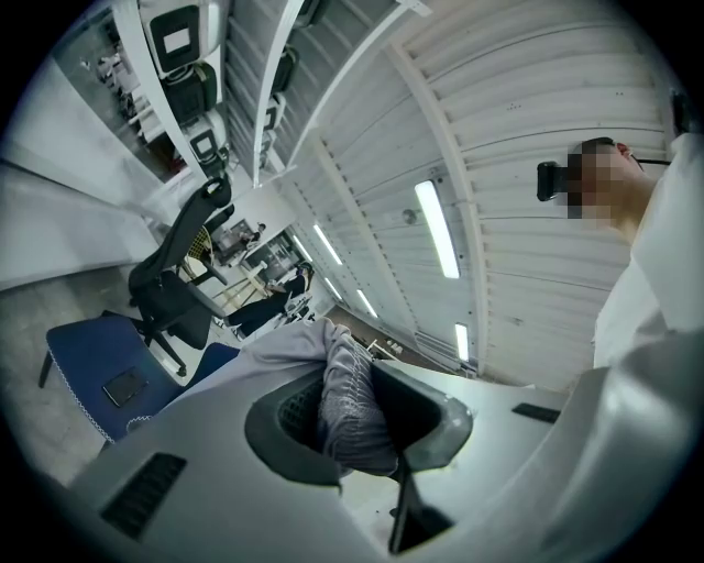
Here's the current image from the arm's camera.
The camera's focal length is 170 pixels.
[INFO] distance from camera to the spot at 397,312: 183.1 in.
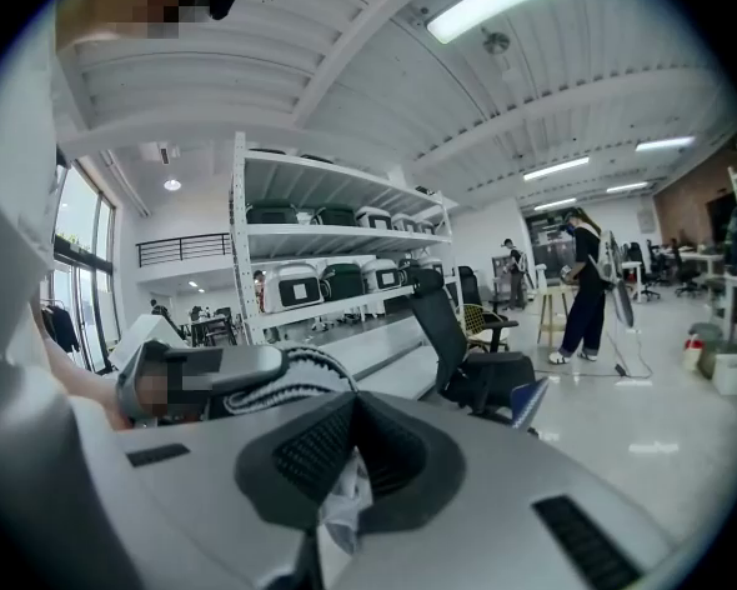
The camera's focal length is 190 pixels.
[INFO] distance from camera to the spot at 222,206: 184.1 in.
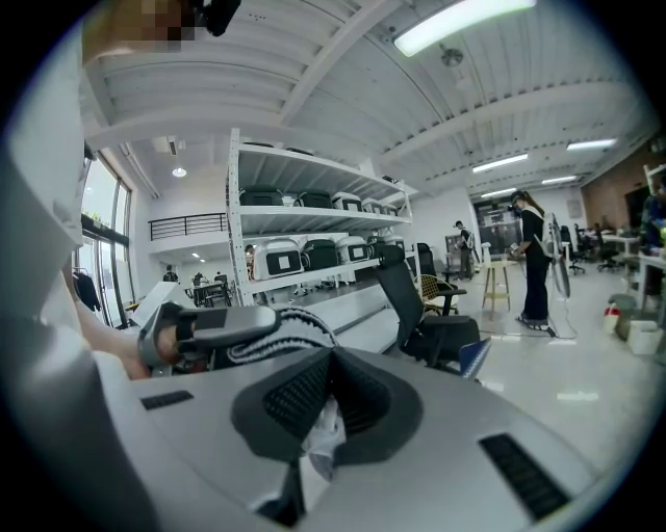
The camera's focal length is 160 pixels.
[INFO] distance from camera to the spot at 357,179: 57.3 in.
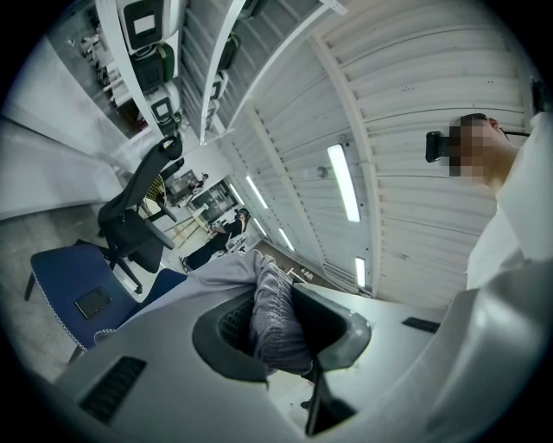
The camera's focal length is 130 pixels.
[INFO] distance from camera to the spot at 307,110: 65.2 in.
